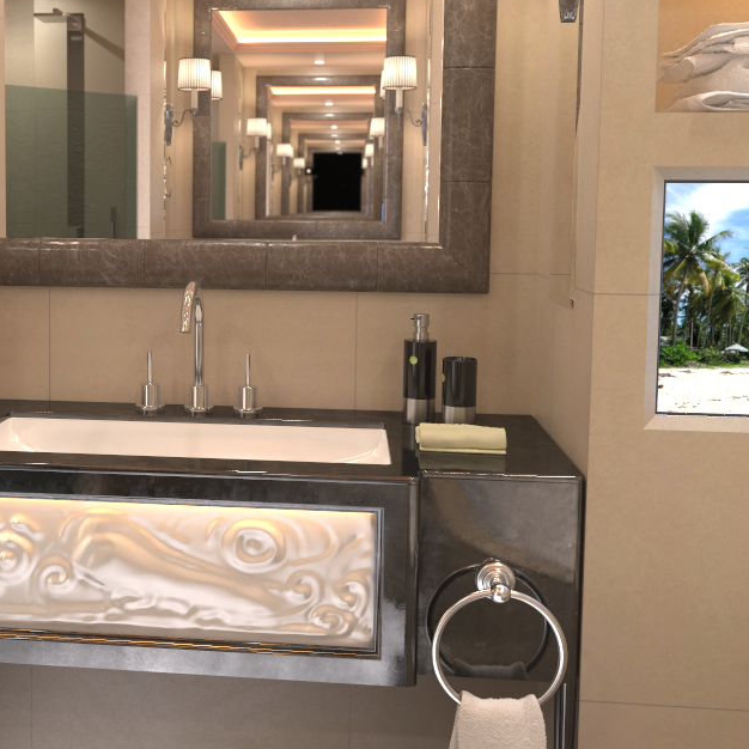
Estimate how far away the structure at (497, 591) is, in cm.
163.1
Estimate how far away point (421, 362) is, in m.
2.002
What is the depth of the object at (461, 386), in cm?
196.0
